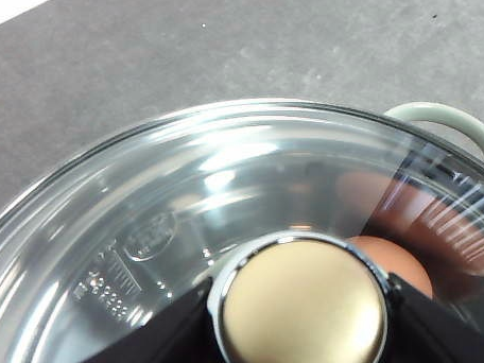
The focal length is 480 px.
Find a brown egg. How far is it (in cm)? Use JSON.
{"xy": [381, 251], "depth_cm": 23.7}
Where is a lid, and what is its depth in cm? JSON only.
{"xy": [113, 238], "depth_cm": 20.2}
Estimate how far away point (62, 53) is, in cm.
44.1
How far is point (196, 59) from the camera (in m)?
0.438
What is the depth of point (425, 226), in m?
0.226
